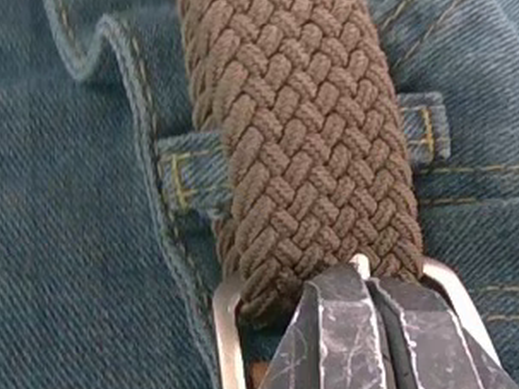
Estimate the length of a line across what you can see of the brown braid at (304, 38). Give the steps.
Physical size ≈ 3.0 cm
Endpoints: (187, 65), (373, 23)
Size in pixels = √((373 − 187)² + (65 − 23)²) = 191 px
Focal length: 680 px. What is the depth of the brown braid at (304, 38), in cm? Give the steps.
Distance = focal length × physical size ÷ size in pixels = 680 × 3.0 ÷ 191 = 10.7 cm
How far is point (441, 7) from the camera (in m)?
0.13
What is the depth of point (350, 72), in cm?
10.3
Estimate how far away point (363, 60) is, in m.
0.10
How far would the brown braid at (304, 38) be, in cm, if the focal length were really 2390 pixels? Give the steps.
Distance = focal length × physical size ÷ size in pixels = 2390 × 3.0 ÷ 191 = 37.5 cm
